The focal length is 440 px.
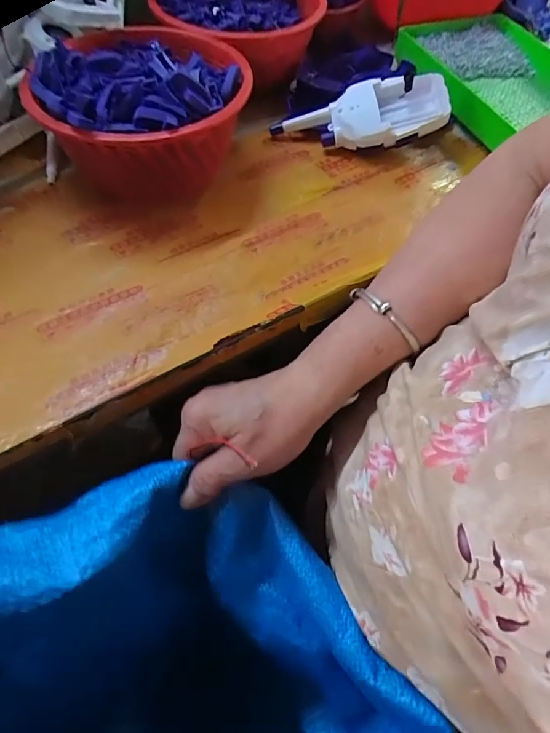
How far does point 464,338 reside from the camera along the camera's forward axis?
0.877 ft

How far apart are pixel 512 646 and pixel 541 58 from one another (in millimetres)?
641

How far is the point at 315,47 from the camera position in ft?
1.554

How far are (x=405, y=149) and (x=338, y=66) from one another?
169 millimetres

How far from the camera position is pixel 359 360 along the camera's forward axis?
0.282 meters

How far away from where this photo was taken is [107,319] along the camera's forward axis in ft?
1.059

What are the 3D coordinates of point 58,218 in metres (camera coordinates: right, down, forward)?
(-0.186, -0.127, 0.380)

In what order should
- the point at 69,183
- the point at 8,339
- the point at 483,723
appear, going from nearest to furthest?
the point at 483,723, the point at 8,339, the point at 69,183

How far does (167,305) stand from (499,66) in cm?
49.9

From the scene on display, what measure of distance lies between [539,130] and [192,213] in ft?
0.874

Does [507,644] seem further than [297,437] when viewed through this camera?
No

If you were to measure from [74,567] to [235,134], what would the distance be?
42.1 cm

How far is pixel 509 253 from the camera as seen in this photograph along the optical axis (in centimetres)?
28.0

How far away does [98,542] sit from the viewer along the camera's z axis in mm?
265

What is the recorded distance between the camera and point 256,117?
46.9 cm

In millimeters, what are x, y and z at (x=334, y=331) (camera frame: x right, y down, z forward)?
(40, -24, 302)

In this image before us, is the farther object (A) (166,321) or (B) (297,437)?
(A) (166,321)

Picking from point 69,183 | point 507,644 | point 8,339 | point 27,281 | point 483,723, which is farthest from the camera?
point 69,183

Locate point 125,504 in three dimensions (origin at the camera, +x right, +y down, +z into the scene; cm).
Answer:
(-9.4, 8.7, 27.8)

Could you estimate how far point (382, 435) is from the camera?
282mm

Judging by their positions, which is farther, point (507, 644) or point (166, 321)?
point (166, 321)

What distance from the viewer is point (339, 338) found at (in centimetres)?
29.6
